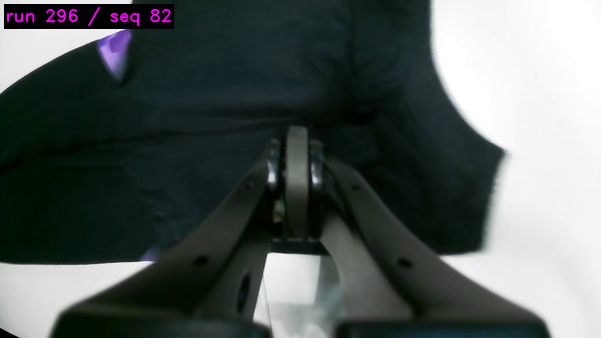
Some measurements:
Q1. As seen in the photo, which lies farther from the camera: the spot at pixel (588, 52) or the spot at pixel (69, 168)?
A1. spot at pixel (69, 168)

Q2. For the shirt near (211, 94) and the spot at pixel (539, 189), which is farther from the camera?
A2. shirt near (211, 94)

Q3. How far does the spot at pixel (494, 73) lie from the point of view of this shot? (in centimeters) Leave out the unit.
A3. 15.8

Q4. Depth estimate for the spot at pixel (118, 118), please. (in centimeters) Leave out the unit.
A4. 21.2

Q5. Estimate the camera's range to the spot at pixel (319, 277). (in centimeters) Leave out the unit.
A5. 18.4

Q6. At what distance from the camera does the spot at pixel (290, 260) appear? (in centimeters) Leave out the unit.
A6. 19.0

